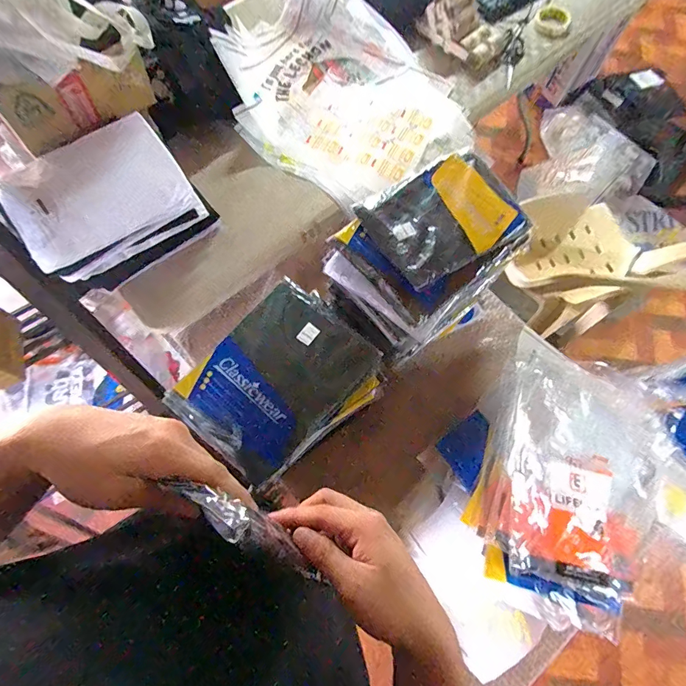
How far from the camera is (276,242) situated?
882 mm

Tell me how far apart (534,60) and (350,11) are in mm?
531

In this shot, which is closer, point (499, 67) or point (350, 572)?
point (350, 572)

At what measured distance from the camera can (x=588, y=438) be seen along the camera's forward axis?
0.642 m

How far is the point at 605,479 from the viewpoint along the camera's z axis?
2.058 feet

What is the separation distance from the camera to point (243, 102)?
0.984 meters

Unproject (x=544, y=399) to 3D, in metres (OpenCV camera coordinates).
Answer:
(0.324, 0.091, 0.646)

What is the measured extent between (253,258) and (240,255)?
2.8 cm

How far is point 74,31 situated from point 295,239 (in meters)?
0.497

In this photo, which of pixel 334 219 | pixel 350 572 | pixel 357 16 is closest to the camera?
pixel 350 572

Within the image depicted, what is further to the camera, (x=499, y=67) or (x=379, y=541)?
(x=499, y=67)

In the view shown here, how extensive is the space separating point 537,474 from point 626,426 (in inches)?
7.03

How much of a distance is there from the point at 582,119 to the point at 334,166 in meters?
1.754

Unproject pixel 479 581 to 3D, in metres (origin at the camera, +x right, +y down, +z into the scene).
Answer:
(0.244, 0.428, 0.721)

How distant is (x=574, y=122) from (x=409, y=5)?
1269mm

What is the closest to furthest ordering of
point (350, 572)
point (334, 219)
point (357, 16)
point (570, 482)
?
point (350, 572)
point (570, 482)
point (334, 219)
point (357, 16)

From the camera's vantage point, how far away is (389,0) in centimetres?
115.7

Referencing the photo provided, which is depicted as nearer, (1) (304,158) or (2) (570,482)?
(2) (570,482)

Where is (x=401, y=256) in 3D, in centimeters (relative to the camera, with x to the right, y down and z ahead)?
(9.4, -13.9, 65.0)

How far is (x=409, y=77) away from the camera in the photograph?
1053mm

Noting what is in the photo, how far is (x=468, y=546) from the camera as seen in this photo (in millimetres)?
743

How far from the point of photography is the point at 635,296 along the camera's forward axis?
5.232 feet

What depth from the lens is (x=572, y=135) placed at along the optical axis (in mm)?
2003
